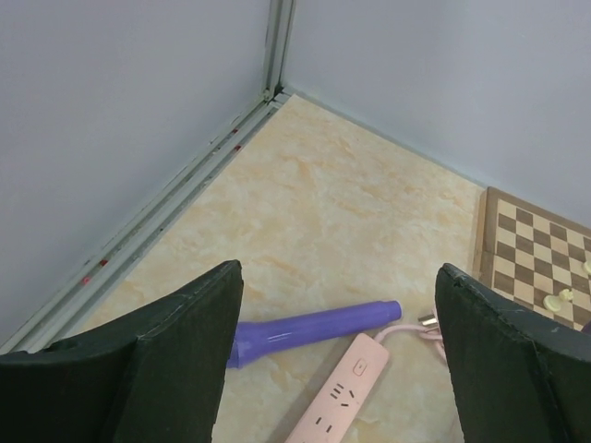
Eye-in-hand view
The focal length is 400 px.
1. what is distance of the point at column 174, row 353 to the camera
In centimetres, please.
9.3 cm
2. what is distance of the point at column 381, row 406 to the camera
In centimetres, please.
44.0 cm
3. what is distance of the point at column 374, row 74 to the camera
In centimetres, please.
66.7 cm
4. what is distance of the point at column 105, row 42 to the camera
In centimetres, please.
39.0 cm
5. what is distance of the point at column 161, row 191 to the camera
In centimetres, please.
59.2 cm
